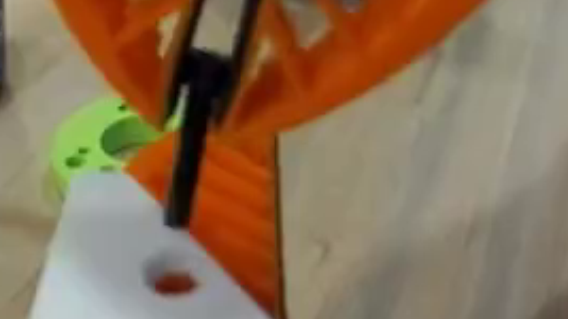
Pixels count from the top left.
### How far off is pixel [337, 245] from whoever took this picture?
15.2 inches

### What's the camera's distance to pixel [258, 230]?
7.1 inches

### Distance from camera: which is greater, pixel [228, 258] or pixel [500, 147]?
pixel [500, 147]

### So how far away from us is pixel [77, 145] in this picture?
15.9 inches

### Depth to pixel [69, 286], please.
4.3 inches

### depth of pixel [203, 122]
6.1 inches

